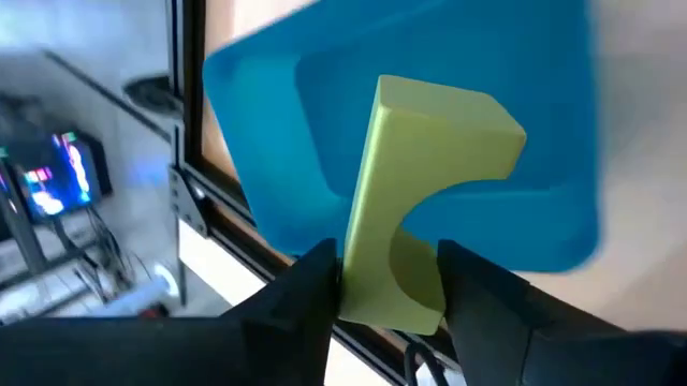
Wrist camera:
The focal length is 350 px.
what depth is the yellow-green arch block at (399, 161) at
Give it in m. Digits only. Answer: 0.08
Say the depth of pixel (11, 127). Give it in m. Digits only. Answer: 2.49
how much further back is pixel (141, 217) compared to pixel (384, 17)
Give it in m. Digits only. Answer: 2.48
